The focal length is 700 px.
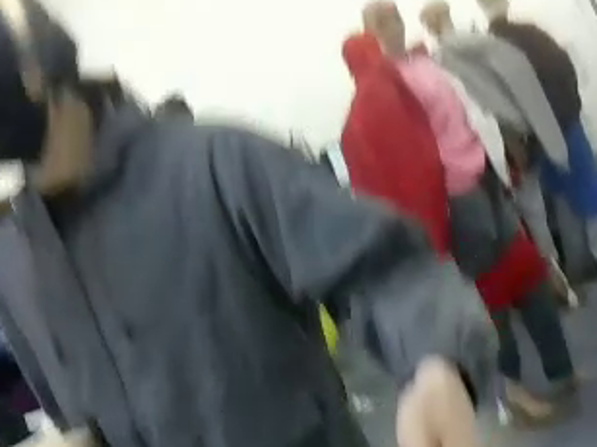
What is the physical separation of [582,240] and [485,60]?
1.047 metres

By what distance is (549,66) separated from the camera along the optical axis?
3.162 m

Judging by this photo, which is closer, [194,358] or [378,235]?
[378,235]

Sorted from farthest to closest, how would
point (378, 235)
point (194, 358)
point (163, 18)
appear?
point (163, 18), point (194, 358), point (378, 235)

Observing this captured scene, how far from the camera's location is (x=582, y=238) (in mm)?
3342

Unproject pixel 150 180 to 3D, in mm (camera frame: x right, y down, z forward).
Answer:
(-156, -47, 728)

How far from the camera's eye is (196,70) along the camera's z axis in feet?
18.570

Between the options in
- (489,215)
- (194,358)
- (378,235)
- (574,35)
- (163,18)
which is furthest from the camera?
(163,18)

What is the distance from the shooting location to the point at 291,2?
17.189ft

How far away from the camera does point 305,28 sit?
17.261ft

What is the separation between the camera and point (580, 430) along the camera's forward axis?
2255mm

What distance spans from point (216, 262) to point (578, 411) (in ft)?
6.925

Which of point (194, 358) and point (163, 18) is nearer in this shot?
point (194, 358)

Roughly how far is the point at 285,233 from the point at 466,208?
1.819 m

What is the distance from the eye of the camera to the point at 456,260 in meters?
2.468

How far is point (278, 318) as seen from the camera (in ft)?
2.422

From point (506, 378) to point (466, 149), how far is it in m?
0.873

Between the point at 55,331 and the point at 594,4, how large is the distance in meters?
3.317

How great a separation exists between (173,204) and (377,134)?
5.720 ft

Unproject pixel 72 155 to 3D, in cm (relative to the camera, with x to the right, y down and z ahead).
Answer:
(-24.1, -7.7, 72.3)

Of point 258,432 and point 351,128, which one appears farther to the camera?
point 351,128

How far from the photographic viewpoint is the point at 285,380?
28.86 inches

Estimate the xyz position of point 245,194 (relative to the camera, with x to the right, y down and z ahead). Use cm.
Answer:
(-5.4, -3.0, 70.6)
